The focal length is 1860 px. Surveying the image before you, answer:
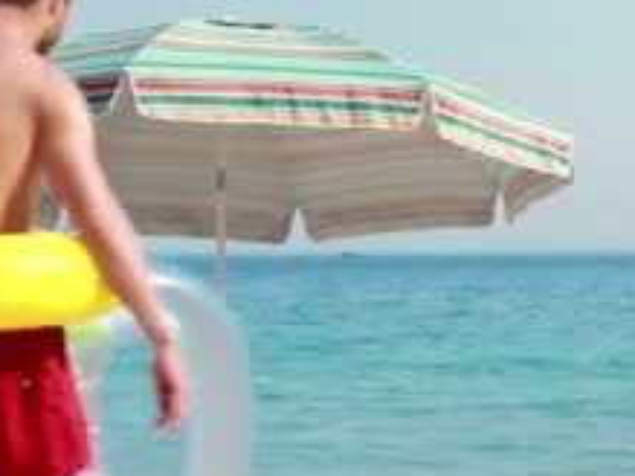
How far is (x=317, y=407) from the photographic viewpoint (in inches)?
608

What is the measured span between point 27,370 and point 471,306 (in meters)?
31.9

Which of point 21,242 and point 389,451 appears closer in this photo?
point 21,242

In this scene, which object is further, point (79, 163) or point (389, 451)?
point (389, 451)

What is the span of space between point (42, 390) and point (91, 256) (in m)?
0.25

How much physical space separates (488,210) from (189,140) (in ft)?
3.66

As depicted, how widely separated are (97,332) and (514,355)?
1724 cm

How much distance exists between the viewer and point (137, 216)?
5.72m

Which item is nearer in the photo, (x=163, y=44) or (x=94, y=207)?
(x=94, y=207)

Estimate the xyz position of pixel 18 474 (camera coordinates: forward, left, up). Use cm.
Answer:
(319, 52, -41)

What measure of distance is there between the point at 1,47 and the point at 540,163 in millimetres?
2239

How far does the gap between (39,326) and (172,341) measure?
256 mm

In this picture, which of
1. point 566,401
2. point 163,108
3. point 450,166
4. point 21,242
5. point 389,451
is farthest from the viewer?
point 566,401

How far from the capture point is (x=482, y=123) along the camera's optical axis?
487 centimetres

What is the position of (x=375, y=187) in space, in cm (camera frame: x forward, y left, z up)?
(574, -18, 16)

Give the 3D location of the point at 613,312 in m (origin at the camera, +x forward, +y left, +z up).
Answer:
(31.70, -4.99, -1.26)

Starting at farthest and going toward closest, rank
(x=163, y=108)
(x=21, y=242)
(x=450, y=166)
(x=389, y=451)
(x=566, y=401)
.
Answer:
1. (x=566, y=401)
2. (x=389, y=451)
3. (x=450, y=166)
4. (x=163, y=108)
5. (x=21, y=242)

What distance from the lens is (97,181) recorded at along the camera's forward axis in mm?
3247

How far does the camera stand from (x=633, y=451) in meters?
12.7

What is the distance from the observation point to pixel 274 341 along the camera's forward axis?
966 inches

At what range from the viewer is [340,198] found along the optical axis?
5.77 metres

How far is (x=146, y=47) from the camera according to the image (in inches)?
180

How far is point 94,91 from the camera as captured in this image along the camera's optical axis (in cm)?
440
